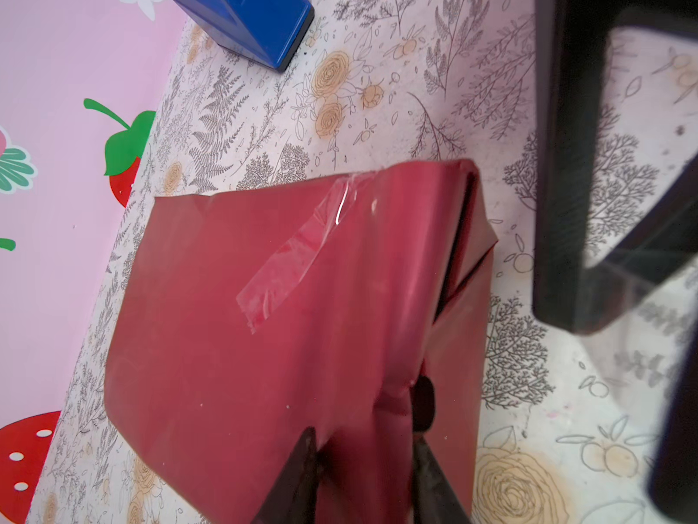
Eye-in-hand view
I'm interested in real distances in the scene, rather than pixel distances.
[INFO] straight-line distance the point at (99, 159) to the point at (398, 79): 45.2 cm
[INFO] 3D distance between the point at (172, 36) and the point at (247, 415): 58.3 cm
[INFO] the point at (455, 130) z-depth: 17.7 cm
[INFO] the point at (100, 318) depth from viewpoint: 40.7 cm
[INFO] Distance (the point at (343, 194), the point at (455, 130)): 10.6 cm
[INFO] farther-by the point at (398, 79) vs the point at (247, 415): 9.4 cm
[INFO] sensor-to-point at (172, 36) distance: 48.7 cm
